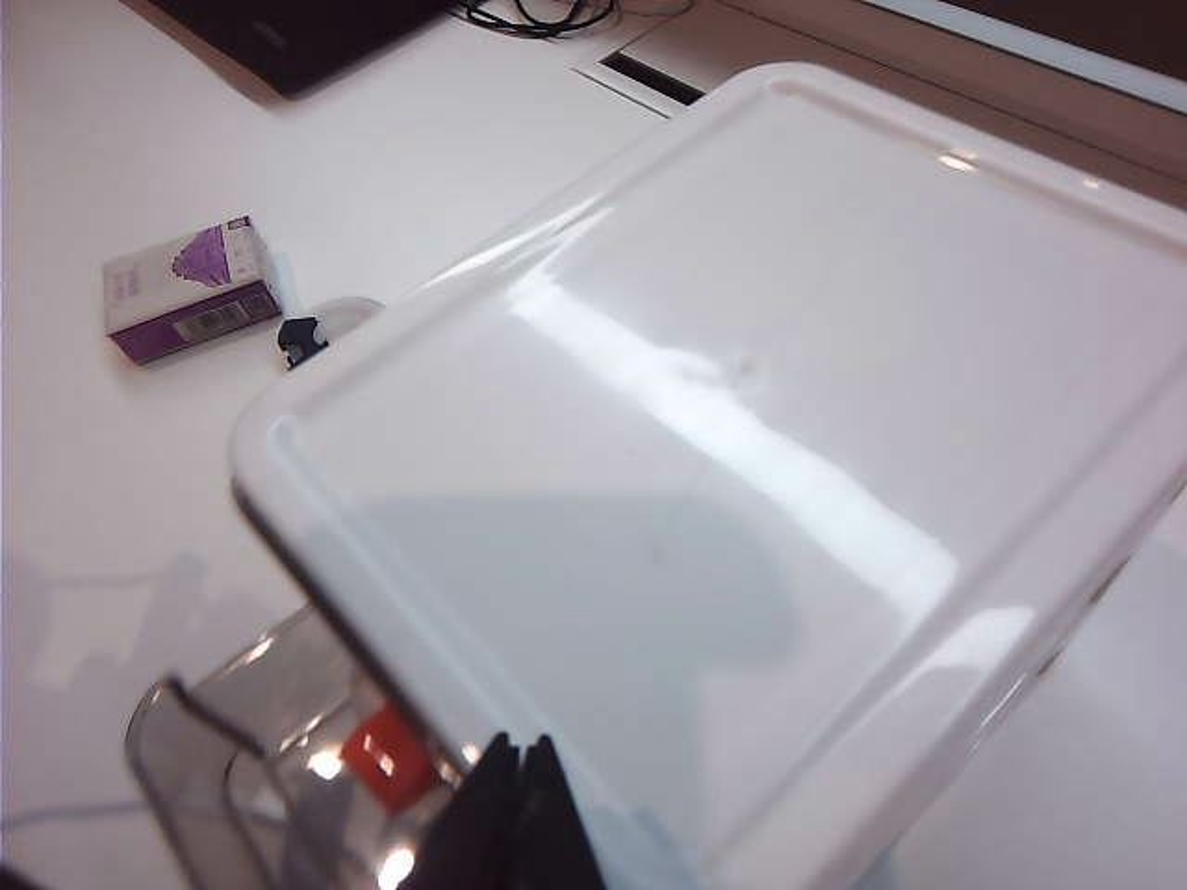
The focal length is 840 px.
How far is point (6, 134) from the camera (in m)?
0.56
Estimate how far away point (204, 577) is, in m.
0.34
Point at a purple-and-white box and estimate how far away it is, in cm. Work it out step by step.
Location: (175, 295)
Endpoints: (169, 241), (202, 339)
Span in pixels = √((202 − 169)² + (339 − 241)²) = 103 px
Real span ≈ 5.3 cm
Distance from the camera = focal length × real span ÷ span in pixels = 840 × 5.3 ÷ 103 = 43.2 cm
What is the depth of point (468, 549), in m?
0.16
